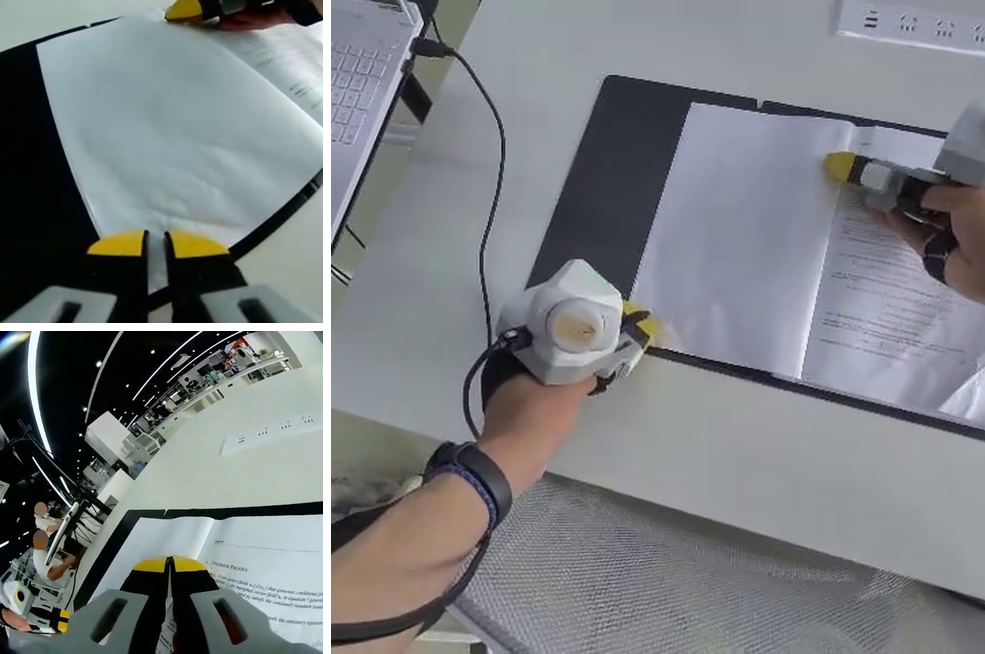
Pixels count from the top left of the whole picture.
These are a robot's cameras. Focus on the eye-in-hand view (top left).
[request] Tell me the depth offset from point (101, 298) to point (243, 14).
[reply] 16.7 cm.
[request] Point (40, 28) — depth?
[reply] That's 27.6 cm.
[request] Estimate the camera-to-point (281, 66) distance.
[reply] 21.9 cm from the camera.
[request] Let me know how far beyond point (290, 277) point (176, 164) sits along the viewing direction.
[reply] It's 4.0 cm deeper.
